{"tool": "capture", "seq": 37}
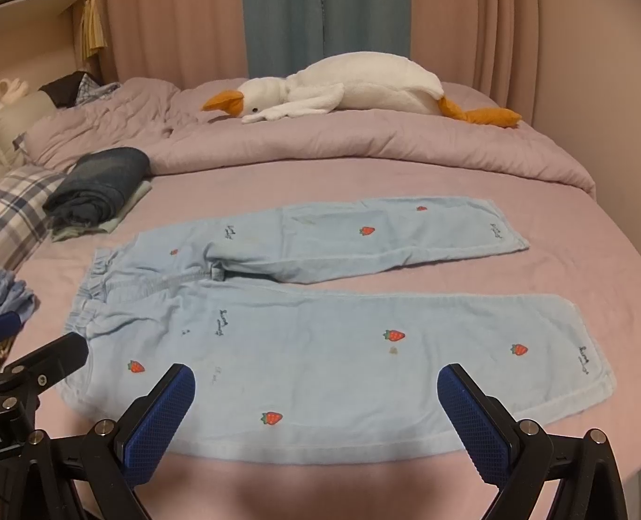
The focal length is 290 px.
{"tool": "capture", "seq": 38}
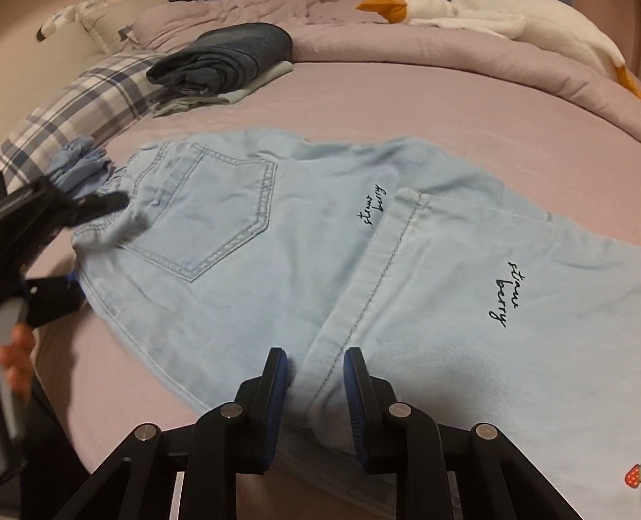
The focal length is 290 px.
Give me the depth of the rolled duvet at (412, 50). 37.0 cm
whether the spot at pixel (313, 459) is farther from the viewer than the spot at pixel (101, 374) no
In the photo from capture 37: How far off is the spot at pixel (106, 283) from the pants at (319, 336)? 31.3 cm
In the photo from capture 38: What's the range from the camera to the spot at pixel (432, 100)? 30.3 cm
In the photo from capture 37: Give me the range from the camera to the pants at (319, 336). 26.5 cm
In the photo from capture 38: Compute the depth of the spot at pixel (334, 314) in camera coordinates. 12.9 cm
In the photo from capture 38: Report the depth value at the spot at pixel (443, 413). 9.7 cm
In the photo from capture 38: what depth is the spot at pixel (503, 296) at 12.5 cm
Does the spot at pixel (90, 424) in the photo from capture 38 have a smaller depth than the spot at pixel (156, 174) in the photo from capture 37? yes
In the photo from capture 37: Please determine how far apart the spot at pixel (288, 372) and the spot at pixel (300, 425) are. 5.0 cm
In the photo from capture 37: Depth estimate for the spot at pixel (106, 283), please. 32.8 cm
